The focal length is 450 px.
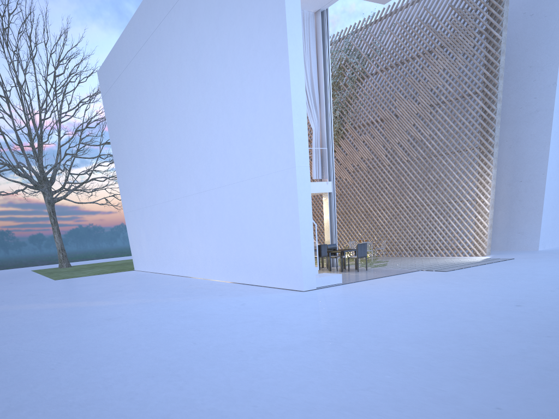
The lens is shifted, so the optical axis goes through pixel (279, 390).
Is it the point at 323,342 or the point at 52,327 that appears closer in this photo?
the point at 323,342

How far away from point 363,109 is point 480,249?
11.9 feet

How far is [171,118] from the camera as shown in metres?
7.45

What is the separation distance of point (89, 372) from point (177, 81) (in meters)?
6.14

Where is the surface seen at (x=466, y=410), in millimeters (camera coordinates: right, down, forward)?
(785, 86, 1886)

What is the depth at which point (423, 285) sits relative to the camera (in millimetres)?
5177

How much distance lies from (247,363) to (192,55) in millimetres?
5834

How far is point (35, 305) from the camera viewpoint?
257 inches

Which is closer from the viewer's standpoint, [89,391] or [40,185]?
[89,391]

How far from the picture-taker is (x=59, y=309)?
19.3 feet

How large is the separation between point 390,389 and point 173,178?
733 centimetres

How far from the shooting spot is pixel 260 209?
19.2ft

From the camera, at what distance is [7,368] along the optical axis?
3.20m

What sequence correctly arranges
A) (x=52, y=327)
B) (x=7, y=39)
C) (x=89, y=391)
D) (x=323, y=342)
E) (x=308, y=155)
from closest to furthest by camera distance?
(x=89, y=391)
(x=323, y=342)
(x=52, y=327)
(x=308, y=155)
(x=7, y=39)

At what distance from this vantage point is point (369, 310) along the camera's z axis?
4.06 m

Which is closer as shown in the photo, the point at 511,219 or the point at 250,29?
the point at 250,29

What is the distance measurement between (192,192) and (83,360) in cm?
525

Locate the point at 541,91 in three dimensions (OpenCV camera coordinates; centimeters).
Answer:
(417, -475, 714)

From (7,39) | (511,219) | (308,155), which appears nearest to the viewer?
(308,155)

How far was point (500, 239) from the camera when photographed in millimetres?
8300

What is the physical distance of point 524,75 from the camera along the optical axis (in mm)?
7283

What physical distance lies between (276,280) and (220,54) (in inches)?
115

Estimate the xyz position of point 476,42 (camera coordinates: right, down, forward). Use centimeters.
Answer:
(297, -525, 678)
